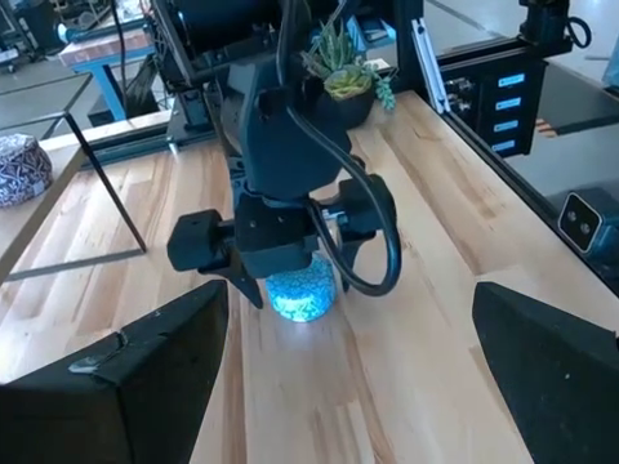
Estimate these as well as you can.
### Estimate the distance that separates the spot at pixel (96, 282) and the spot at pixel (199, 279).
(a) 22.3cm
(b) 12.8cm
b

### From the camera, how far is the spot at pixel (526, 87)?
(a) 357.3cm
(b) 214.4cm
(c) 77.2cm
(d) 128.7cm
c

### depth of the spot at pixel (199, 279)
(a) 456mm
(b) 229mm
a

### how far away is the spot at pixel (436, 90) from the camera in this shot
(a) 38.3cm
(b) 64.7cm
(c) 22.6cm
b

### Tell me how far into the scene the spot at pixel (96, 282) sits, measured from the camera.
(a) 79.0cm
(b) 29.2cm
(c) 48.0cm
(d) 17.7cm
c

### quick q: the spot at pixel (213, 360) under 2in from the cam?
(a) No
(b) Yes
a

